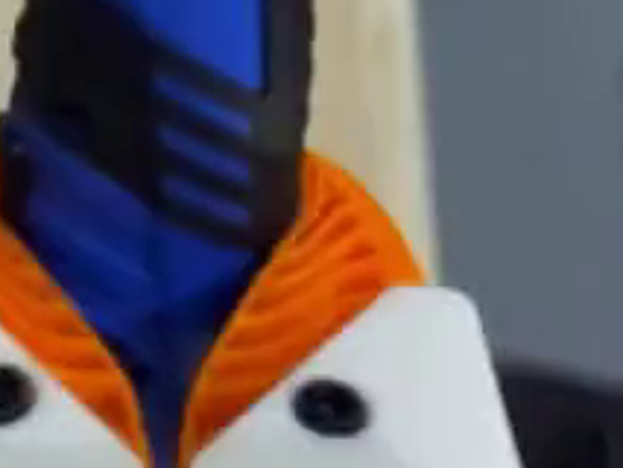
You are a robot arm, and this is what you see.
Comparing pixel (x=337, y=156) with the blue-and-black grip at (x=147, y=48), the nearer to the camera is the blue-and-black grip at (x=147, y=48).
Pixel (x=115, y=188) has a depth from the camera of 15.4cm.
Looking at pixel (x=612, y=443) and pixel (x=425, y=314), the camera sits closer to pixel (x=425, y=314).
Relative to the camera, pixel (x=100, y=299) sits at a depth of 16.0cm.
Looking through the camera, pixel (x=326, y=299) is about 15.0cm away.
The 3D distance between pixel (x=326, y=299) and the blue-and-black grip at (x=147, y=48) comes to 4.2cm.
